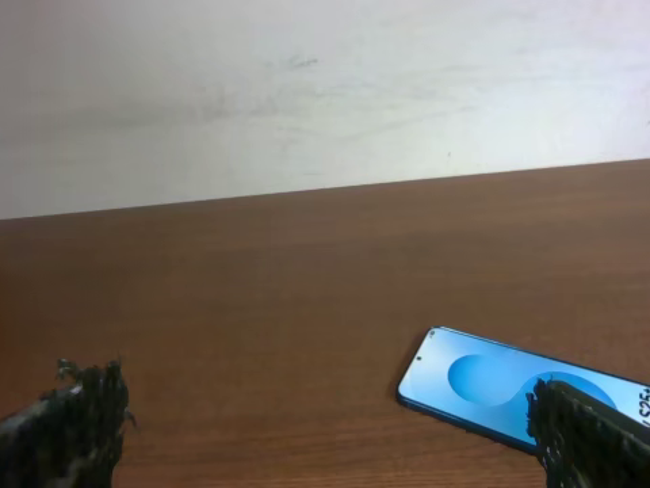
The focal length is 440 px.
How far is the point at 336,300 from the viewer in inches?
16.06

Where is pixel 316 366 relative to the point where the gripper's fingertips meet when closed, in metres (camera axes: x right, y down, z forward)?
(-0.008, 0.061, 0.244)

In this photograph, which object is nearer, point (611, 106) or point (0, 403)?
point (0, 403)

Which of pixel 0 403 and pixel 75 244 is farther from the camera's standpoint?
pixel 75 244

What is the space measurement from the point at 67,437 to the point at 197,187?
59.0 centimetres

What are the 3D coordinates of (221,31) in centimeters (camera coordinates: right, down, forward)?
(-12.6, -25.7, 53.5)

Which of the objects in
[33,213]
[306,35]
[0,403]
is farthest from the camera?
[33,213]

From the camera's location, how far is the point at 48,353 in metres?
0.392

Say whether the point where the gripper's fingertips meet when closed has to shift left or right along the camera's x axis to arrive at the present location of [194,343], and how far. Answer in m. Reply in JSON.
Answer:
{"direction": "left", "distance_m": 0.114}

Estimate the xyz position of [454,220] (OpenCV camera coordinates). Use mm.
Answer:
(152, -28, 512)

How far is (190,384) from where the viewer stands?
33.9cm

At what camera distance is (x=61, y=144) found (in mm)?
612

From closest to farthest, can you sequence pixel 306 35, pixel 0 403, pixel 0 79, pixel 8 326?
pixel 0 403 < pixel 8 326 < pixel 306 35 < pixel 0 79

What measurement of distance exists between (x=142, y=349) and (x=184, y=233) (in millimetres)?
212

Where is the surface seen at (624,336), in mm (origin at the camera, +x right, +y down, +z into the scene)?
(227, 70, 324)

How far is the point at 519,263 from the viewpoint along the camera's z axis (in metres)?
0.424

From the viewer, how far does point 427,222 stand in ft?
1.683

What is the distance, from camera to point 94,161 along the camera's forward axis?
62.4 centimetres

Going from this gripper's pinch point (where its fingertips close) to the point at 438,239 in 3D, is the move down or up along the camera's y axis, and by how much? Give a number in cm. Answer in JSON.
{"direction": "up", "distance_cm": 3.9}

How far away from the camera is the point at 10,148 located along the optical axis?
2.025ft

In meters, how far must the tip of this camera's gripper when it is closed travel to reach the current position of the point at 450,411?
0.216

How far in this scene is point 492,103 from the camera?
56.5 cm

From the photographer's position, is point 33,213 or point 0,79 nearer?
point 0,79

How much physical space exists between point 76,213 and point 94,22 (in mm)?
276

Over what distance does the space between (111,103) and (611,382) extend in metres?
0.622

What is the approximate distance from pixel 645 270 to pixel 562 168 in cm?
24.9

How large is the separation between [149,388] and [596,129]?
0.612 meters
